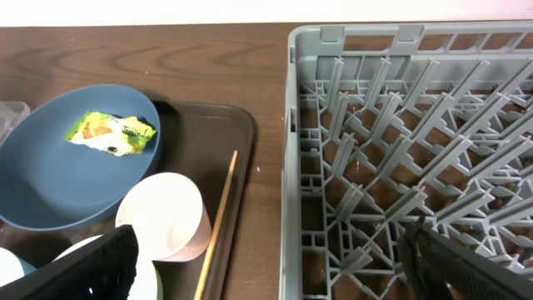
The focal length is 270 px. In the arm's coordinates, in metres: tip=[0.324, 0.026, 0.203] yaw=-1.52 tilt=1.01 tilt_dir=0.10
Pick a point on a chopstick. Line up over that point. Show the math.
Chopstick: pixel (217, 223)
Spot straight below the gripper: (279, 298)
Offset right in the image ≈ -0.068 m
Offset up in the image ≈ 0.075 m
Image right, in the arm's axes = (cos(yaw), sin(yaw)) = (cos(-1.52), sin(-1.52)) = (0.051, -0.999)
Image up, in the arm's axes = (-sin(yaw), cos(yaw)) = (0.999, 0.051)
Move = offset right × image right + offset up × image up = -0.068 × (0.051, -0.999) + 0.075 × (0.999, 0.051) = (0.071, 0.072) m
Goal = tip + move = (0.324, 0.026) + (0.071, 0.072) = (0.395, 0.098) m
Distance to move = √(0.071² + 0.072²) = 0.101 m
Lined up before moving (within 0.02 m)? 0.101 ≥ 0.02, so no
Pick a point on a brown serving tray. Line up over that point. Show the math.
Brown serving tray: pixel (208, 130)
Spot straight below the gripper: (279, 298)
Offset right in the image ≈ -0.095 m
Offset up in the image ≈ 0.208 m
Image right, in the arm's axes = (cos(yaw), sin(yaw)) = (cos(-1.52), sin(-1.52)) = (0.051, -0.999)
Image up, in the arm's axes = (-sin(yaw), cos(yaw)) = (0.999, 0.051)
Move = offset right × image right + offset up × image up = -0.095 × (0.051, -0.999) + 0.208 × (0.999, 0.051) = (0.203, 0.106) m
Goal = tip + move = (0.324, 0.026) + (0.203, 0.106) = (0.527, 0.132) m
Distance to move = √(0.203² + 0.106²) = 0.229 m
Lined up before moving (within 0.02 m)? 0.229 ≥ 0.02, so no
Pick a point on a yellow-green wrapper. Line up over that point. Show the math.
Yellow-green wrapper: pixel (117, 136)
Spot straight below the gripper: (279, 298)
Offset right in the image ≈ -0.204 m
Offset up in the image ≈ 0.182 m
Image right, in the arm's axes = (cos(yaw), sin(yaw)) = (cos(-1.52), sin(-1.52)) = (0.051, -0.999)
Image up, in the arm's axes = (-sin(yaw), cos(yaw)) = (0.999, 0.051)
Move = offset right × image right + offset up × image up = -0.204 × (0.051, -0.999) + 0.182 × (0.999, 0.051) = (0.171, 0.213) m
Goal = tip + move = (0.324, 0.026) + (0.171, 0.213) = (0.495, 0.239) m
Distance to move = √(0.171² + 0.213²) = 0.273 m
Lined up before moving (within 0.02 m)? 0.273 ≥ 0.02, so no
